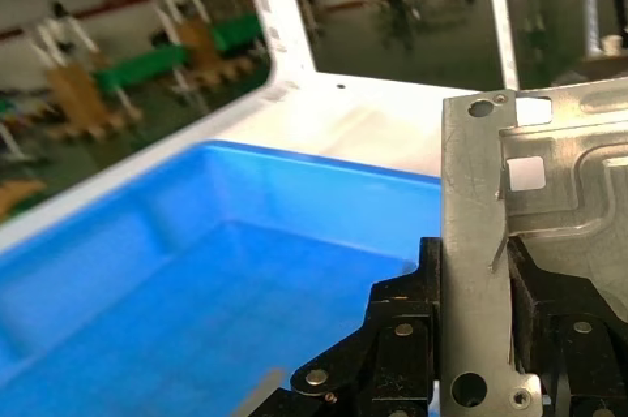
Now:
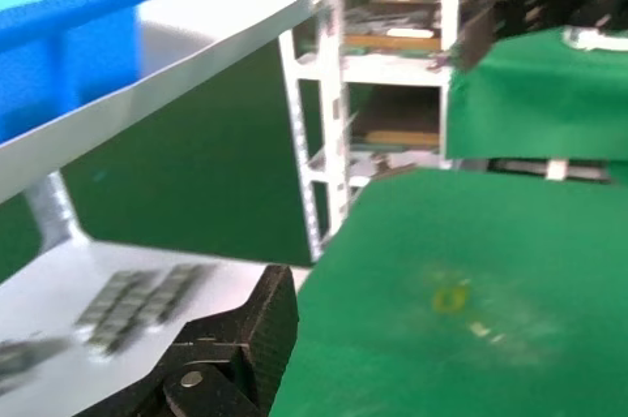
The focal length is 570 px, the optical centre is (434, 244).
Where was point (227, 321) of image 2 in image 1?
on the gripper
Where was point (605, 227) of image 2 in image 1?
out of view
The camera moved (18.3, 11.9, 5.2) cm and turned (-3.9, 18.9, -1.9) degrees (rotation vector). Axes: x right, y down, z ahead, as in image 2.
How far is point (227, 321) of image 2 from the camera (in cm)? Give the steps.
In image 1: it moves with the camera, so can't triangulate
Depth ≈ 12.7 cm
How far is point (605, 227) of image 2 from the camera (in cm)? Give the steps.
In image 1: out of view, so can't triangulate
Depth ≈ 76.2 cm
